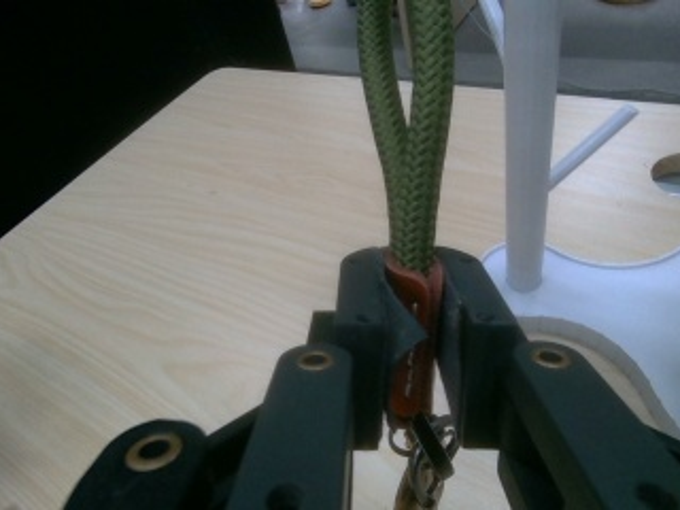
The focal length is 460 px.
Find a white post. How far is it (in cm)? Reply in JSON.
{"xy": [542, 22], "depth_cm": 15.8}
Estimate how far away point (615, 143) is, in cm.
35.2
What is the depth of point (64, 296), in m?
0.372
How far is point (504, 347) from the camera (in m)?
0.077
